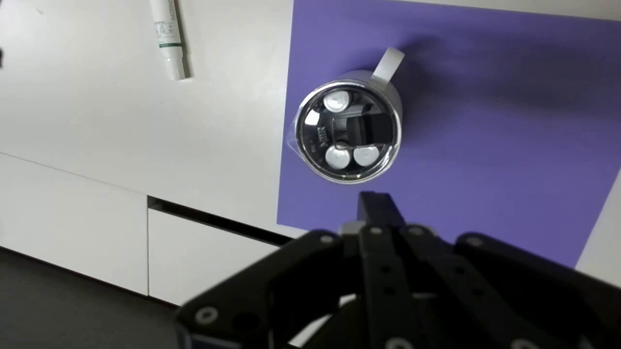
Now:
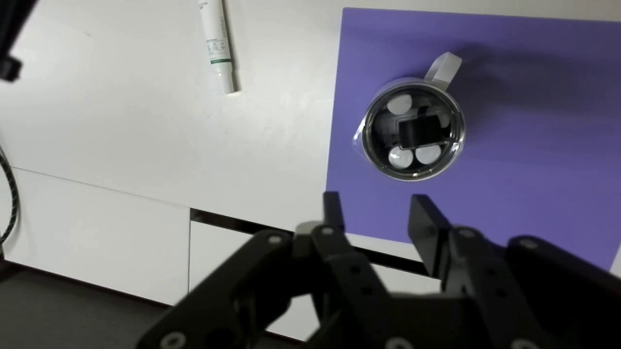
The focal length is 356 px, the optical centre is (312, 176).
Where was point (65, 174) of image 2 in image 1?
[25, 154]
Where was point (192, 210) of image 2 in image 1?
[149, 198]
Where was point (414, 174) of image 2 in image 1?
[351, 176]
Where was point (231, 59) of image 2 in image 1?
[181, 43]
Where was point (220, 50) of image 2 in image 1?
[168, 34]
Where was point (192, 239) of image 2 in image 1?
[150, 227]
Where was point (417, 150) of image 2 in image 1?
[355, 151]
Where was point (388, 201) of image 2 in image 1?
[342, 199]
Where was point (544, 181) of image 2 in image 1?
[500, 187]
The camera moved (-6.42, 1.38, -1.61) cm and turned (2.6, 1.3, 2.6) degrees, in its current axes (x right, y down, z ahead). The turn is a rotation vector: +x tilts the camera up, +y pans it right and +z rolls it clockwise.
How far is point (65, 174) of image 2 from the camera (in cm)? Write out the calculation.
Same point in image 1: (25, 154)
Lens distortion: small
Without the rotation = (25, 154) rotated by (-2.6, -1.3, -2.6) degrees = (11, 183)
Shift in x = 11 − 65 = -54 px
Pixels from centre = 11 − 312 = -301 px
Depth = (focal length × move right − pixels from centre × move ahead) / shift = (356 × (-6.42) − (-301) × (-1.61)) / (-54) = (-2285.52 − 484.61) / (-54) = -2770.13 / (-54) = 51.3 cm
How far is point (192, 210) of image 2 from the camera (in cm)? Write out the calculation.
Same point in image 1: (149, 198)
Lens distortion: small
Without the rotation = (149, 198) rotated by (-2.6, -1.3, -2.6) degrees = (140, 222)
Shift in x = 140 − 192 = -52 px
Pixels from centre = 140 − 312 = -172 px
Depth = (focal length × move right − pixels from centre × move ahead) / shift = (356 × (-6.42) − (-172) × (-1.61)) / (-52) = (-2285.52 − 276.92) / (-52) = -2562.44 / (-52) = 49.3 cm
